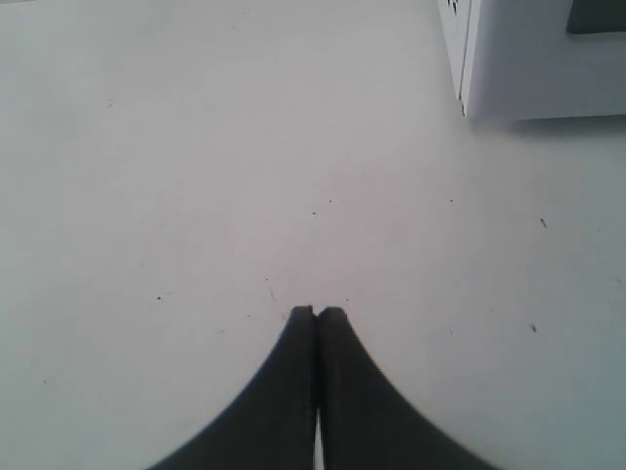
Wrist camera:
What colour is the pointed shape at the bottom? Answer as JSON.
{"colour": "black"}
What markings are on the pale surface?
It has small dark specks and short marks scattered across it.
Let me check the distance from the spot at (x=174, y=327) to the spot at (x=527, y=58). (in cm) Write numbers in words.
Twenty-five centimetres
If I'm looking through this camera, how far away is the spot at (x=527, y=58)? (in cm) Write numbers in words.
Twenty-eight centimetres
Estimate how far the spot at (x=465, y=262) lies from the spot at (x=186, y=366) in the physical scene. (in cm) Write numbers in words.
Sixteen centimetres
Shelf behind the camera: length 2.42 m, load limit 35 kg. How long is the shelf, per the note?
2.42 m
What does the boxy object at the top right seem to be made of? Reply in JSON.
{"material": "metal or plastic"}
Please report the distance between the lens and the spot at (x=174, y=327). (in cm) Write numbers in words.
Twenty-six centimetres
